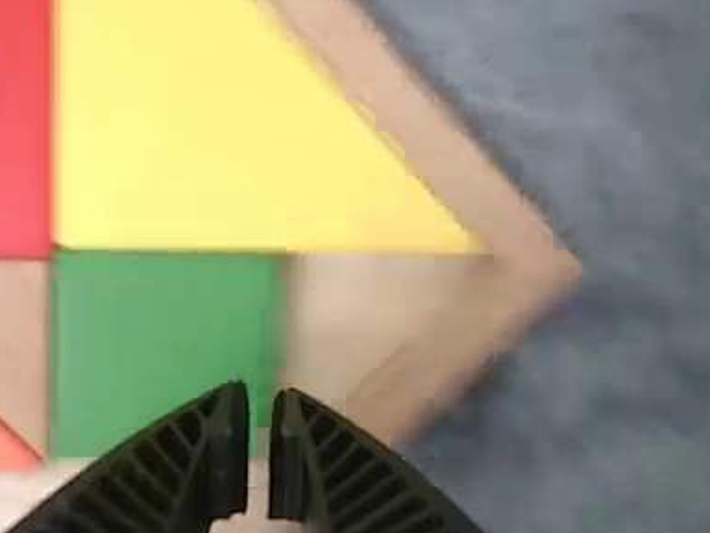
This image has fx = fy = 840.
distance between the tray @ [529, 271] and pixel [61, 174]: 0.078 m
distance between pixel [143, 289] and pixel [642, 228]: 0.088 m
distance between pixel [609, 337] and pixel [527, 393]: 0.018 m
